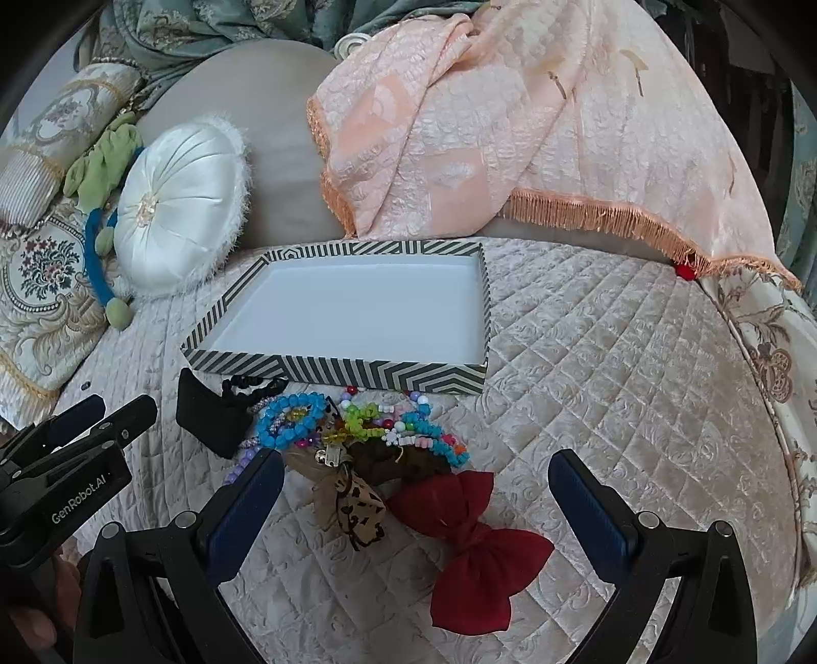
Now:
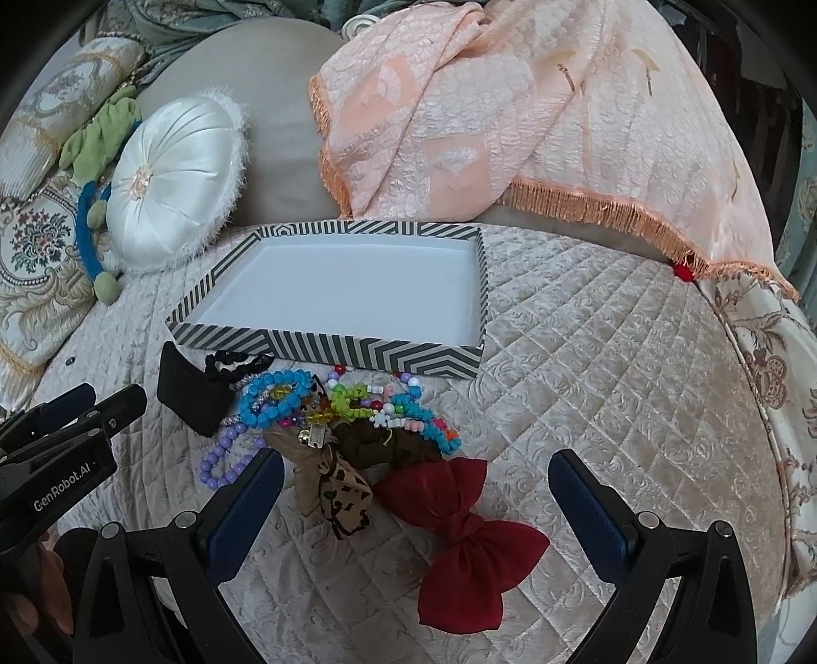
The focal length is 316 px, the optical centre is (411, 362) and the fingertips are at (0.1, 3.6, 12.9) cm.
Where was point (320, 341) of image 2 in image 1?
[332, 364]
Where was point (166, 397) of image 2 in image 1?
[184, 420]
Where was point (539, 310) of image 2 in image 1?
[542, 322]
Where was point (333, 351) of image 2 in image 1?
[344, 373]
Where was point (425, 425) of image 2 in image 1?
[434, 441]
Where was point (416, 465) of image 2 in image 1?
[427, 479]
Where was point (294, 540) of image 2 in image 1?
[314, 553]
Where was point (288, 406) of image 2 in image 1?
[303, 427]
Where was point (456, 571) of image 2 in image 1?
[465, 577]
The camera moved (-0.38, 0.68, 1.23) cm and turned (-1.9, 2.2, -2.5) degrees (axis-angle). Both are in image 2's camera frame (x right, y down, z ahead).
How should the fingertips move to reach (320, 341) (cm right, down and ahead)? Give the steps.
Match in image 1: (332, 364)
Lens distortion: small
With the camera's turn undone = (332, 364) rotated by (1.9, -2.2, 2.5) degrees = (319, 350)
Shift in y = 350 - 341 = 9 px, too small to triangulate
Depth by eye ≈ 24.1 cm
Right of the camera ≈ -7.1 cm
Down from the camera ≈ -1.7 cm
Offset = (right, down, depth) - fingertips = (-7.1, -1.7, 24.1) - (0.1, 3.6, 12.9) = (-7.2, -5.3, 11.2) cm
Is that point where the fingertips would close? no
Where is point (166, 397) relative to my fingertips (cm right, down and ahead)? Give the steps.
Match in image 1: (184, 420)
Lens distortion: too large to triangulate
Depth by eye ≈ 22.1 cm
Right of the camera ≈ -22.2 cm
Down from the camera ≈ 3.1 cm
Offset = (right, down, depth) - fingertips = (-22.2, 3.1, 22.1) - (0.1, 3.6, 12.9) = (-22.3, -0.5, 9.2) cm
Is that point where the fingertips would close? no
